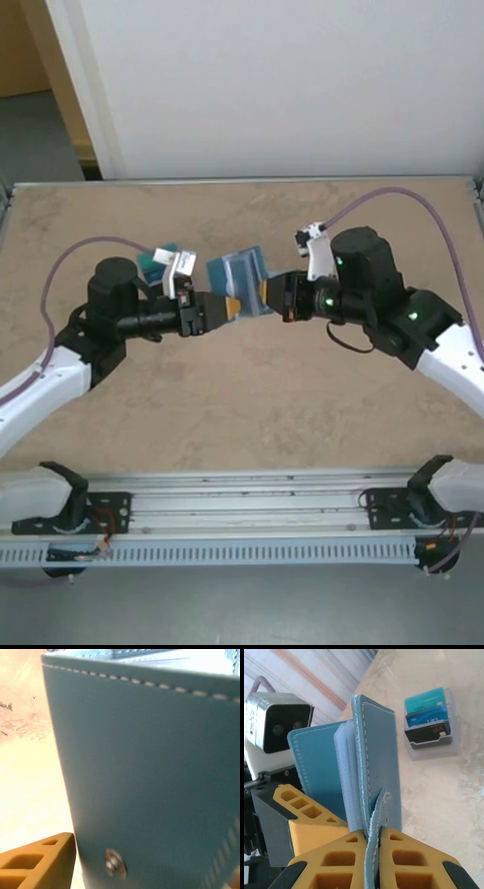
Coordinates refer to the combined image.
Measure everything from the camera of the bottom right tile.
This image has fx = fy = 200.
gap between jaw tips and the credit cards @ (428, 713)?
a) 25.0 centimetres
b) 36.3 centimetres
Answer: b
